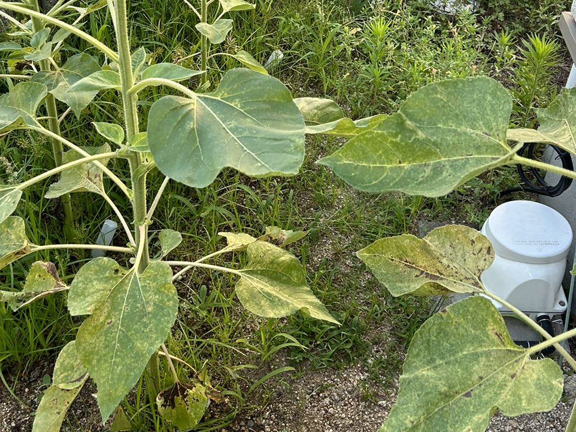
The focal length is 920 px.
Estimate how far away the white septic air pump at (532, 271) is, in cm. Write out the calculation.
Opposite edges: (526, 200), (526, 342)
Real size ≈ 37.7 cm
Size in the image = 342 - 200 = 142 px
Distance from the camera = focal length * real size / size in the image = 920 * 37.7 / 142 = 244.3 cm
